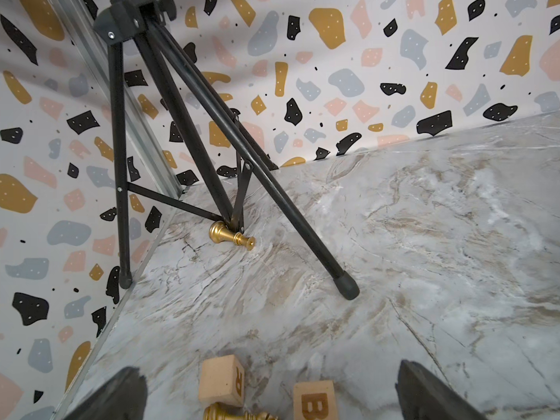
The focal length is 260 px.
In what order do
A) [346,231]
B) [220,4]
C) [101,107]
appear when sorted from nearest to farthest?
[346,231] → [220,4] → [101,107]

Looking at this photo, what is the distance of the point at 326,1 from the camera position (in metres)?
0.391

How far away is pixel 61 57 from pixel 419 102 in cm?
55.4

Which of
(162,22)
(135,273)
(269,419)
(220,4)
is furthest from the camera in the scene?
(220,4)

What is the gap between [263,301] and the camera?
0.284m

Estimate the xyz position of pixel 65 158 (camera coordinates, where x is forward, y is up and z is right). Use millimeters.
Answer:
(371, 68, -307)

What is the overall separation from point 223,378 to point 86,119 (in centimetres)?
42.1

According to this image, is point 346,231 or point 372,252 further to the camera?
point 346,231

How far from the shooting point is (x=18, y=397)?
0.263 metres

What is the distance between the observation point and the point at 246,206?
430 mm

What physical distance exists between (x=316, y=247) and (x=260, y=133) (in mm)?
309

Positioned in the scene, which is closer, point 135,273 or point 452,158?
point 135,273

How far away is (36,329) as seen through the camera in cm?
29.4

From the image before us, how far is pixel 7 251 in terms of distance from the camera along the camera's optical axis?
284 mm

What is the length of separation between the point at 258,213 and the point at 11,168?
30.7 centimetres

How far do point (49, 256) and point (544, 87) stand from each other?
754 mm

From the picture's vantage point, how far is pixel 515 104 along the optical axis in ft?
1.484

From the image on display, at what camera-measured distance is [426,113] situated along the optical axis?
466 millimetres

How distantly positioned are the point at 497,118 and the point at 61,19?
2.278 ft

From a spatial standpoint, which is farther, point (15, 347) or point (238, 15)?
point (238, 15)

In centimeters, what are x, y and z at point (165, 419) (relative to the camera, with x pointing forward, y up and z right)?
(21.4, -17.1, -10.0)

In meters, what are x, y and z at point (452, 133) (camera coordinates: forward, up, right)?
(0.480, 0.123, 0.301)

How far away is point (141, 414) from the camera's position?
0.284 feet
